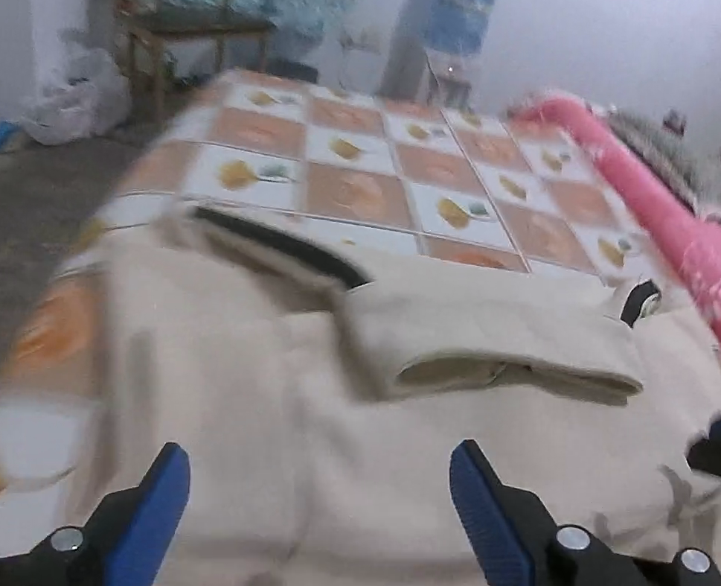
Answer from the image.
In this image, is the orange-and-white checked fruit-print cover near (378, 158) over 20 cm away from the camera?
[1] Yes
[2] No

1

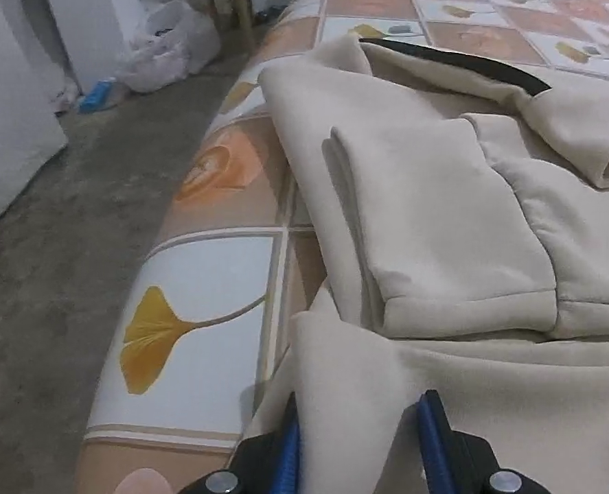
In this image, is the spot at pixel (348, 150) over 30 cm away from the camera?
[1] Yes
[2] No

2

